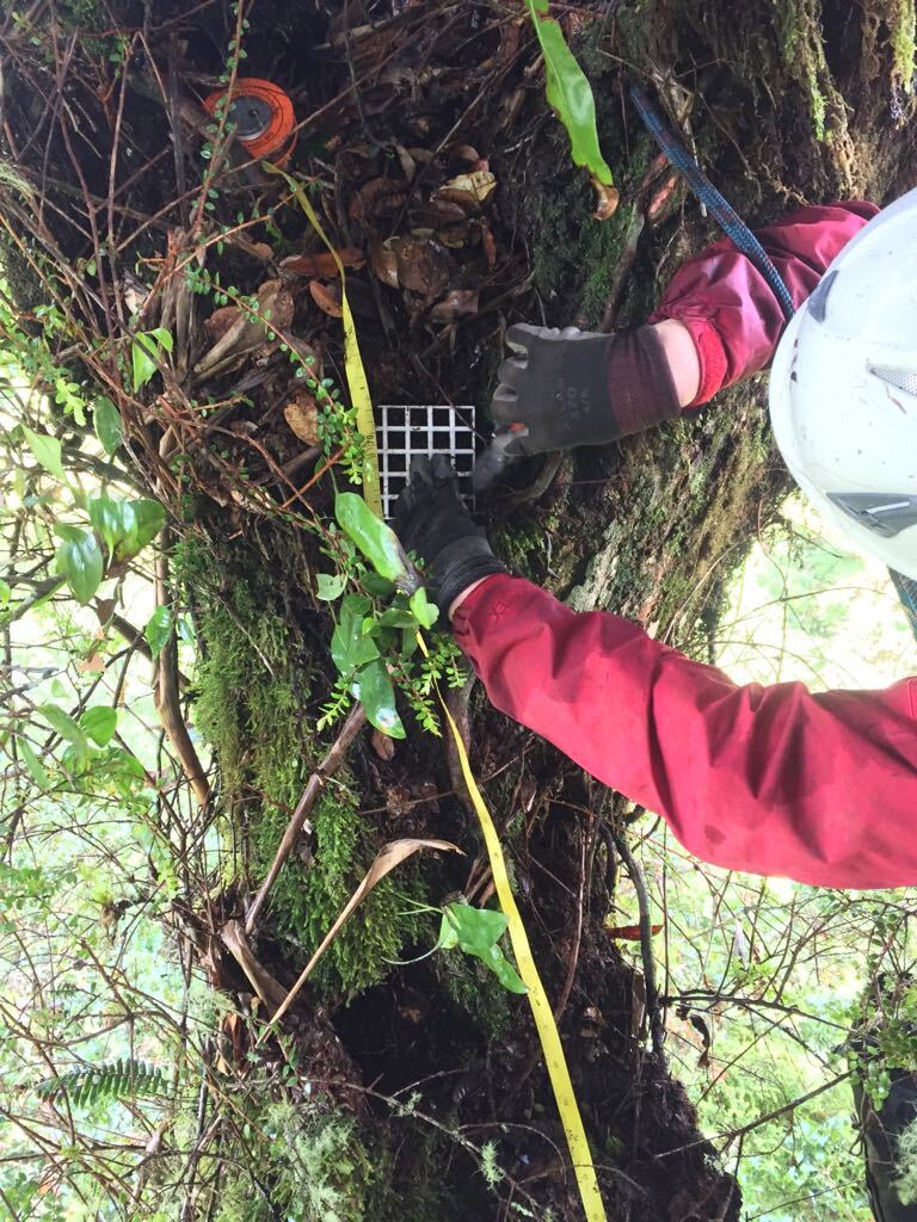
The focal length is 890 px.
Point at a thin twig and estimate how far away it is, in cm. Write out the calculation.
Position in the image: (306, 807)
Opposite edges: (245, 929), (359, 704)
Apparent span = sqrt((359 - 245)^2 + (929 - 704)^2) = 252 px
True span ≈ 21.3 cm
Distance from the camera = focal length * true span / apparent span = 890 * 21.3 / 252 = 75.2 cm
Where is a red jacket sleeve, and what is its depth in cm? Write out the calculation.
Position in the image: (748, 296)
Opposite edges: (691, 403), (860, 201)
Apparent span = sqrt((860 - 691)^2 + (403 - 201)^2) = 263 px
True span ≈ 22.4 cm
Distance from the camera = focal length * true span / apparent span = 890 * 22.4 / 263 = 75.8 cm
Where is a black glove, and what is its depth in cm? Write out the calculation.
Position in the image: (576, 392)
Opposite edges: (493, 415), (666, 362)
Apparent span = sqrt((666 - 493)^2 + (415 - 362)^2) = 181 px
True span ≈ 14.5 cm
Distance from the camera = focal length * true span / apparent span = 890 * 14.5 / 181 = 71.3 cm
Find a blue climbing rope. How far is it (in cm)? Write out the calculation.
Position in the image: (712, 197)
Opposite edges: (631, 87), (795, 312)
Apparent span = sqrt((795 - 631)^2 + (312 - 87)^2) = 278 px
True span ≈ 23.1 cm
Distance from the camera = focal length * true span / apparent span = 890 * 23.1 / 278 = 74.0 cm
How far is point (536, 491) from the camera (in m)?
0.775
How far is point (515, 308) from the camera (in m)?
0.789
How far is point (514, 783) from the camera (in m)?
0.839
